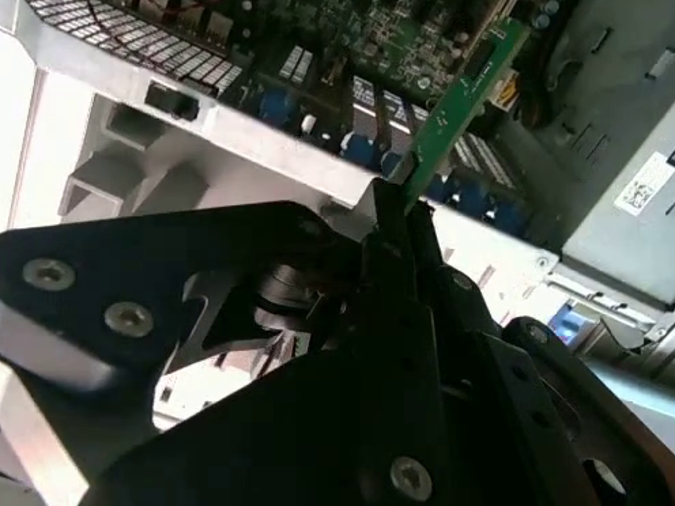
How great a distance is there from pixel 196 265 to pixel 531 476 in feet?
0.198

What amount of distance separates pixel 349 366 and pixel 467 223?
5.89 inches

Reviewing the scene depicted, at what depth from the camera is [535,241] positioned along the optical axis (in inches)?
10.15

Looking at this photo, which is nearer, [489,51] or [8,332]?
[8,332]

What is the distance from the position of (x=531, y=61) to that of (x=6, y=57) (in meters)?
0.343

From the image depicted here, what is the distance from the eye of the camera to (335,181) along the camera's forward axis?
0.714ft

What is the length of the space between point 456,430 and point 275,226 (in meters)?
0.053

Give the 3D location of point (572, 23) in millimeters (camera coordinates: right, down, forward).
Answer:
(139, -135, 309)

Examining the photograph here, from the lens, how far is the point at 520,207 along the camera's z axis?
0.266m

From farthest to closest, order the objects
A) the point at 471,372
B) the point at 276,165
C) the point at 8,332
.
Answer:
the point at 276,165 > the point at 471,372 > the point at 8,332

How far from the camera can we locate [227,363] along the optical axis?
48.3 cm

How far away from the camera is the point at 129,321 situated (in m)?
0.076

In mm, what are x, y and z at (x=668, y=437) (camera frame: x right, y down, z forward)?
(314, 175, 496)

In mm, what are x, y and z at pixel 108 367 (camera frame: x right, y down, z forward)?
(-29, 15, 69)

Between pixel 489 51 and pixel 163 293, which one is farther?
pixel 489 51

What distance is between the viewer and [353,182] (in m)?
0.218

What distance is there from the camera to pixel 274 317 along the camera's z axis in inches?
4.41

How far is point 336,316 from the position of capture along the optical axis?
0.386 feet

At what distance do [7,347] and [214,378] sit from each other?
45.1 centimetres

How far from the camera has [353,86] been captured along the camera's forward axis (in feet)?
1.005

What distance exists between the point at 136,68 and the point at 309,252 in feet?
0.424

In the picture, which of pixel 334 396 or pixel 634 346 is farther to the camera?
pixel 634 346

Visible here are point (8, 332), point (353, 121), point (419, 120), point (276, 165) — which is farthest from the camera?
point (419, 120)
